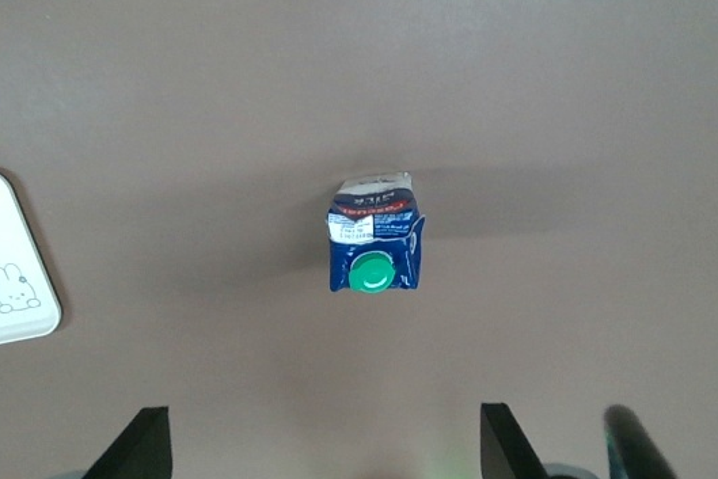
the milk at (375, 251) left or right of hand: right
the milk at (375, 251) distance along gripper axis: 9.1 inches
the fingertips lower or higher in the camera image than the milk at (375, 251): lower
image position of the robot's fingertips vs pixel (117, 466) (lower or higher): higher
